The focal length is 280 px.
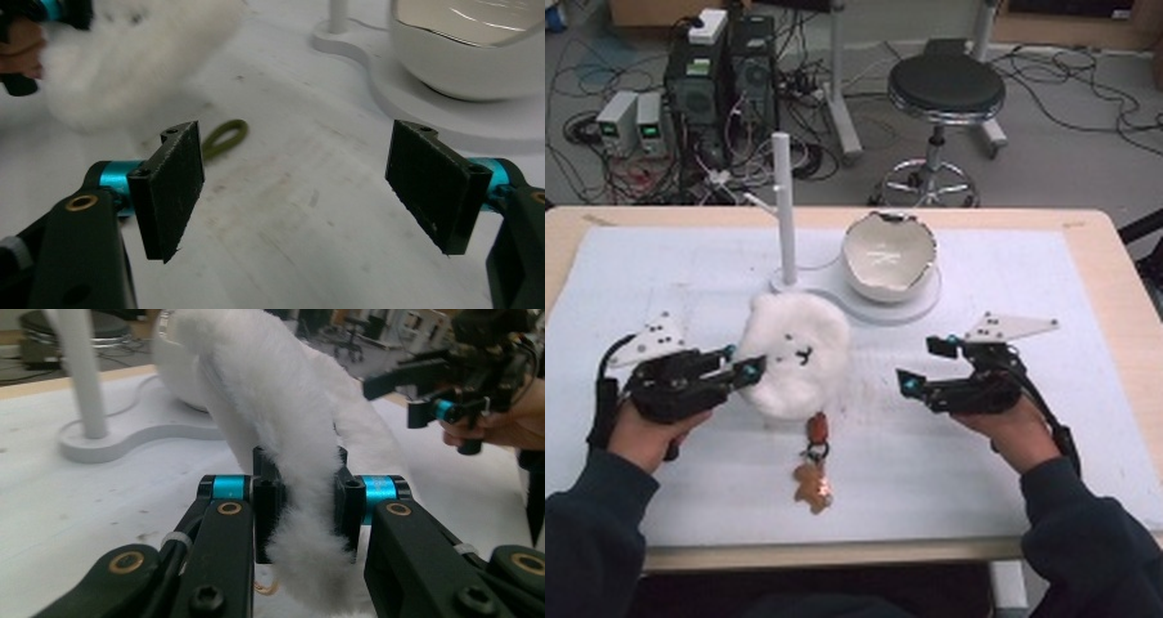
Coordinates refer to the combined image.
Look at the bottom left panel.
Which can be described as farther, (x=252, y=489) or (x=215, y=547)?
(x=252, y=489)

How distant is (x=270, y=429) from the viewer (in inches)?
3.90

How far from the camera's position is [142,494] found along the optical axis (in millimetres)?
226

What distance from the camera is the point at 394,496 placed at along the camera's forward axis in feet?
0.284

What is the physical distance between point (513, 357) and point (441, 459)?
0.174 meters

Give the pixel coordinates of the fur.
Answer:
(283,406)

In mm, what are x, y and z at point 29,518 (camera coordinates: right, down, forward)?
(-167, 37, 189)

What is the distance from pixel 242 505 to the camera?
0.077 meters

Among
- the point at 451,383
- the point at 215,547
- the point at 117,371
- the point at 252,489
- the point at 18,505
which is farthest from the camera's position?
the point at 117,371

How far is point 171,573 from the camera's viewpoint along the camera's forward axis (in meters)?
0.060

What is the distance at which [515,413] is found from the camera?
266 mm

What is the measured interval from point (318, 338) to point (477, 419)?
3778mm

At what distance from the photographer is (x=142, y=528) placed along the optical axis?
201mm

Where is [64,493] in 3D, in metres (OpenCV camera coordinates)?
(-0.159, 0.023, 0.211)

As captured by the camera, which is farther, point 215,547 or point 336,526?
point 336,526

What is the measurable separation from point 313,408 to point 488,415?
25.1 cm

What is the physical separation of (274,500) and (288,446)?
0.81 inches

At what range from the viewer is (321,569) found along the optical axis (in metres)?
0.088
